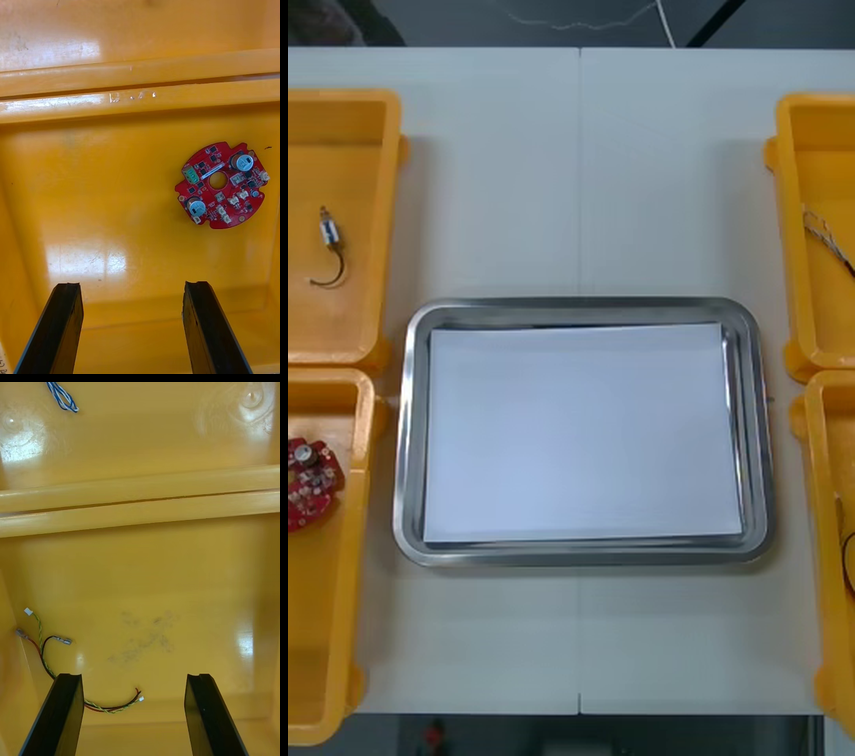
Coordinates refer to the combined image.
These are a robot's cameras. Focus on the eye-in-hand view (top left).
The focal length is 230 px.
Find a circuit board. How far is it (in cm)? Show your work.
Location: (223, 185)
Edge pixels: (199, 150), (246, 220)
Apparent size = sqrt((246 - 199)^2 + (220 - 150)^2) = 84 px
Real size ≈ 9.1 cm
Depth = focal length * real size / apparent size = 230 * 9.1 / 84 = 24.9 cm
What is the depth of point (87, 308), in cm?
29.2
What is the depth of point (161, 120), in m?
0.224
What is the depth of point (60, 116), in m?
0.159
